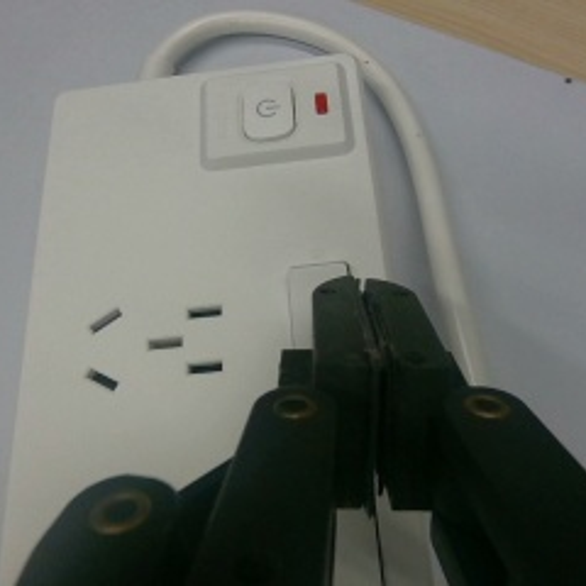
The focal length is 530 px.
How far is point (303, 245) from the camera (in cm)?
12.4
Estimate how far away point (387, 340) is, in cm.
7.9
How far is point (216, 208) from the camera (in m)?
0.129
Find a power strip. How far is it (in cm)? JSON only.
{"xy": [208, 206], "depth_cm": 13.0}
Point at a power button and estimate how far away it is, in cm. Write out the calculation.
Location: (269, 123)
Endpoints: (242, 111), (294, 111)
Span in the image = 294 - 242 = 52 px
Actual span ≈ 1.3 cm
Depth = focal length × actual span / span in the image = 530 × 1.3 / 52 = 13.2 cm
